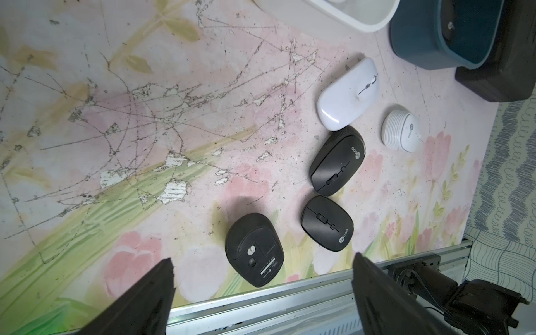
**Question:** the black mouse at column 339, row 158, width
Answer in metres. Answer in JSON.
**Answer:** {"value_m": 0.057}

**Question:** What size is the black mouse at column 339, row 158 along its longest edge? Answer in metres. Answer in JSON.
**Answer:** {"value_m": 0.091}

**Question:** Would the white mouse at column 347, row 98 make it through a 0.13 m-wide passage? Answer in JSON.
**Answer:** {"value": true}

